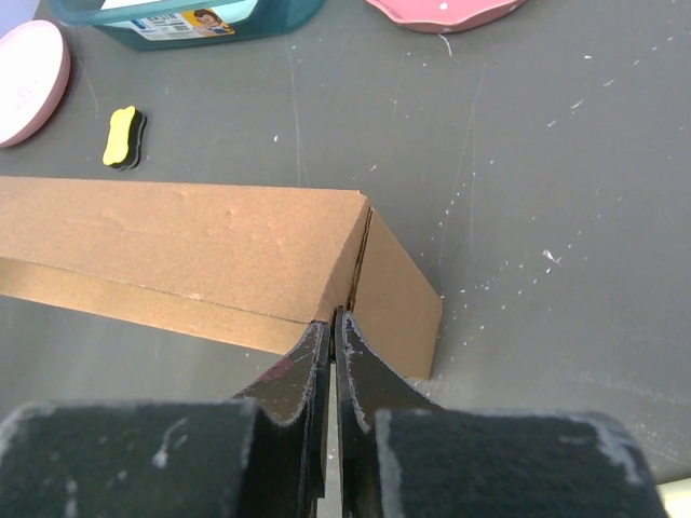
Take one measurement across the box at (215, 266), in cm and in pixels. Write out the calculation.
True size ≈ 6.6 cm
Endpoints: (204, 336), (230, 185)
Size in pixels = √((230 − 204)² + (336 − 185)²) = 153 px
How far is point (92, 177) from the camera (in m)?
0.508
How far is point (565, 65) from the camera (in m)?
0.332
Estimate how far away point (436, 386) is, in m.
0.307
